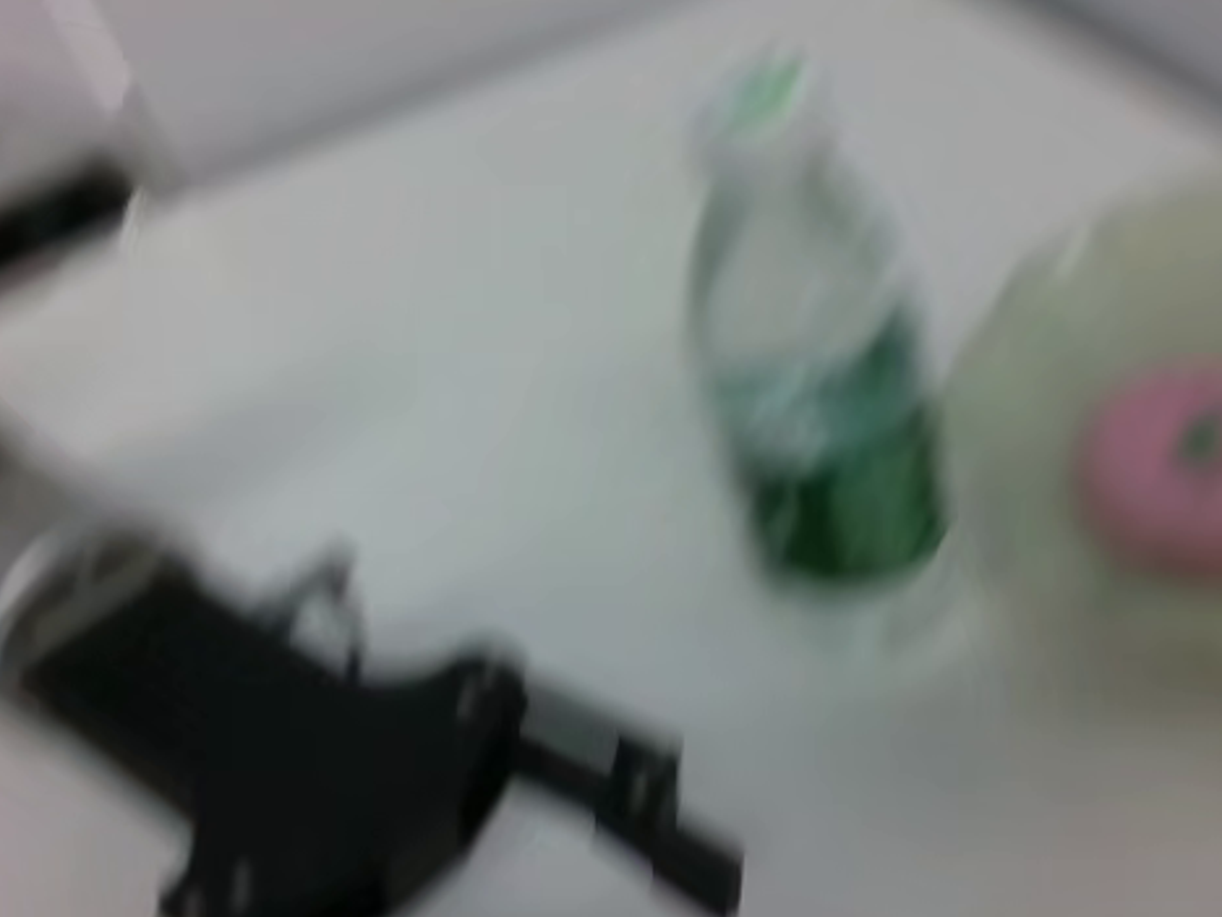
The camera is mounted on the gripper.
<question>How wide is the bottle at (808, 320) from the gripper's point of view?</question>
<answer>around 5.7 cm</answer>
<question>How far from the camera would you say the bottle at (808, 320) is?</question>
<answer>around 38.2 cm</answer>
